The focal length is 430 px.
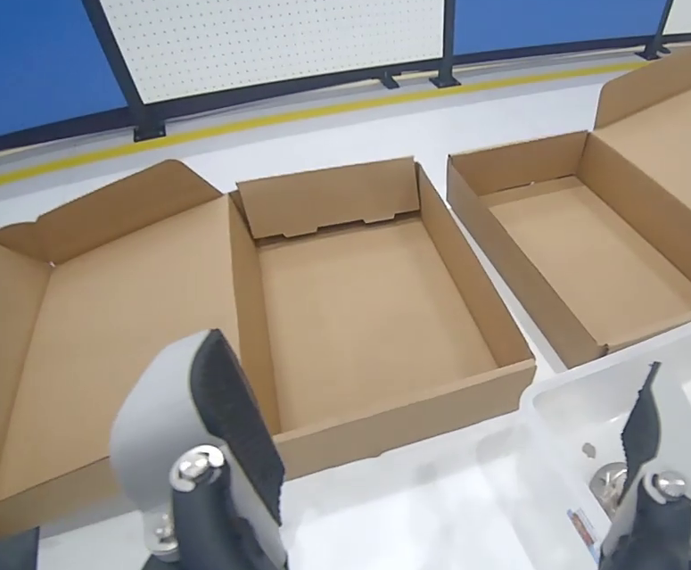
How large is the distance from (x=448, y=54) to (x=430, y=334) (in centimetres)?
183.7

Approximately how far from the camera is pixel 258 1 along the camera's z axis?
5.354 ft

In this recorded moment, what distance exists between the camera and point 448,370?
37.8 centimetres

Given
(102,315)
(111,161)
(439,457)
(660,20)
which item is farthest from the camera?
(660,20)

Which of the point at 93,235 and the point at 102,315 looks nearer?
the point at 102,315

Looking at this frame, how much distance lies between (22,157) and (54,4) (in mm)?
527

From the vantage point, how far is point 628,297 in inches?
16.29

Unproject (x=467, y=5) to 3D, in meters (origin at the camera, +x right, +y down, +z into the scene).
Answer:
(0.490, -1.127, 1.782)

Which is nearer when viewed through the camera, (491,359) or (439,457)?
(439,457)

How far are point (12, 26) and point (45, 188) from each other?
0.486m

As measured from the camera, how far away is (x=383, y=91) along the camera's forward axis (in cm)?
185.9

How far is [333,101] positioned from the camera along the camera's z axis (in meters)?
1.825

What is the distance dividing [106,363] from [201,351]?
1.088ft

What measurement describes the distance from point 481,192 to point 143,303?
411 mm

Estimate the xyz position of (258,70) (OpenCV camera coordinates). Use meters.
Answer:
(-0.323, -0.802, 1.779)

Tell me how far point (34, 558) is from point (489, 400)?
0.367m

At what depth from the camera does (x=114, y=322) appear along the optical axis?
1.368 ft

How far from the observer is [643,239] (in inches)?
18.40

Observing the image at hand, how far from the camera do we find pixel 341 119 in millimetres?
1691

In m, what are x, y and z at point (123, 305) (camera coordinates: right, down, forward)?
(-0.204, 0.020, 0.429)

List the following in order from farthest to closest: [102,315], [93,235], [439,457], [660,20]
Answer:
[660,20] > [93,235] > [102,315] > [439,457]

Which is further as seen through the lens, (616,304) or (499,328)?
(616,304)

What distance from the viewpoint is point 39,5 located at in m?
1.460
